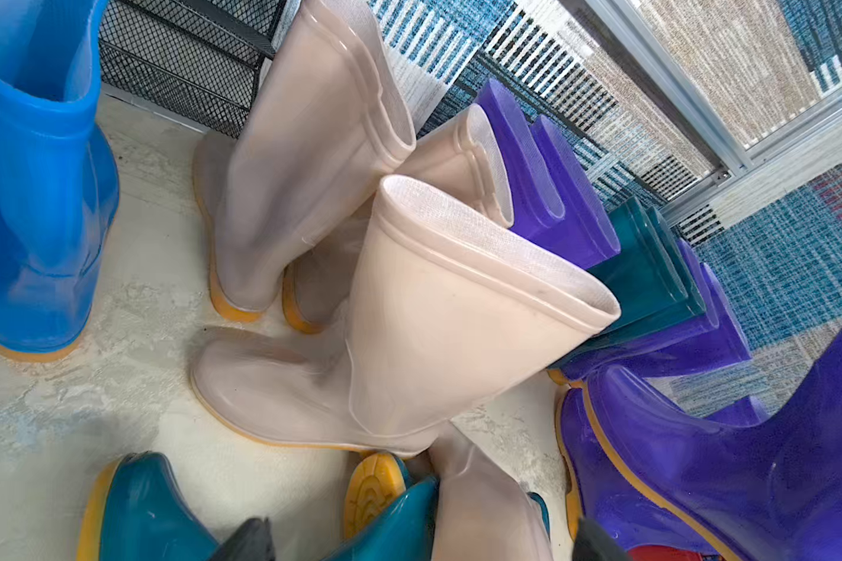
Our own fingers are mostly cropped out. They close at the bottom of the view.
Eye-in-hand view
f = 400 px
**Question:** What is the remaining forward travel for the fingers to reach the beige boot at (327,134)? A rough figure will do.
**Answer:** About 27 cm.

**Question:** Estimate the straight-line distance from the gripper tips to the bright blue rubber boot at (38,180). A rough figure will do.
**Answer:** About 19 cm.

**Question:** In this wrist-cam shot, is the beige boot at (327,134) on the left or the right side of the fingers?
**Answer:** Left.

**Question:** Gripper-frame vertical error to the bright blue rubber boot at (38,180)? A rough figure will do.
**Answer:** 6 cm up.

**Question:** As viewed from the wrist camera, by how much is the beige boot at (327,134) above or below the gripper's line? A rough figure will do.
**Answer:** 7 cm up.

